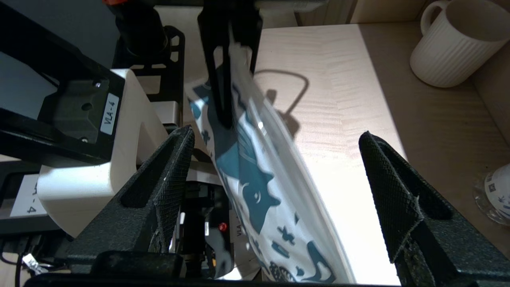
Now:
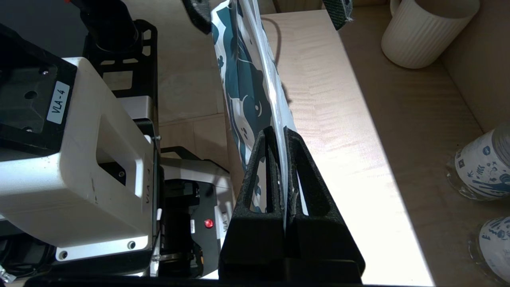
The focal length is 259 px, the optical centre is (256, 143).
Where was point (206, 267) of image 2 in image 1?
[218, 270]
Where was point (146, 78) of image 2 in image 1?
[173, 84]
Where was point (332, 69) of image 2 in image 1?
[360, 85]
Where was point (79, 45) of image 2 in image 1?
[111, 48]
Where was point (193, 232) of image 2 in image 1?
[206, 234]
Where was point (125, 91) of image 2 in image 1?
[154, 96]
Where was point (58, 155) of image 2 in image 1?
[109, 165]
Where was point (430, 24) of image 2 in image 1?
[464, 46]
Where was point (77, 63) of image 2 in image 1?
[125, 75]
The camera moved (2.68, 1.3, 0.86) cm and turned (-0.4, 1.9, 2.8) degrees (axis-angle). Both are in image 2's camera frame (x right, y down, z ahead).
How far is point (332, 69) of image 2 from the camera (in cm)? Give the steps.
Match in image 1: (360, 85)
Lens distortion: small
Without the rotation = (360, 85) rotated by (0.4, -1.9, -2.8) degrees = (347, 79)
Disparity in x = 347 - 332 = 15 px
Pixels from centre = 347 - 256 = 91 px
Depth = (focal length * move right - pixels from centre * move ahead) / disparity = (259 * 2.68 - 91 * 0.86) / 15 = (694.12 - 78.26) / 15 = 615.86 / 15 = 41.1 cm
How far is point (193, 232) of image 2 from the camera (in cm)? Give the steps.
Match in image 1: (206, 234)
Lens distortion: small
Without the rotation = (206, 234) rotated by (0.4, -1.9, -2.8) degrees = (202, 235)
Disparity in x = 202 - 193 = 9 px, too small to triangulate
Depth by eye ~ 79.8 cm
